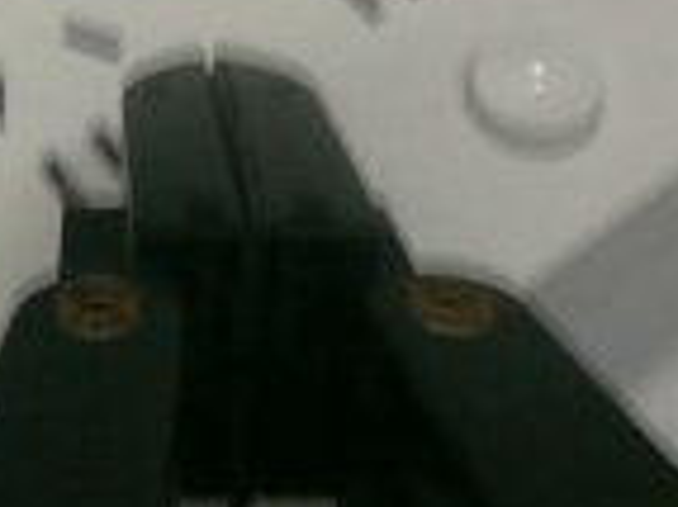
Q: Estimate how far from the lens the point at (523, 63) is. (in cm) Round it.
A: Roughly 12 centimeters.
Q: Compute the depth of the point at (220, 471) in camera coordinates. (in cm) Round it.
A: 9 centimeters.
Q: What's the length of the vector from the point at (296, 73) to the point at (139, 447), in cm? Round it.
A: Somewhere around 6 centimeters.
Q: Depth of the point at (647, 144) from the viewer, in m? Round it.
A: 0.12 meters.
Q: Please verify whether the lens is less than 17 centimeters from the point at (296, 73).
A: yes
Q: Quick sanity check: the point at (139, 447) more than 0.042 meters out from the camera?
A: yes
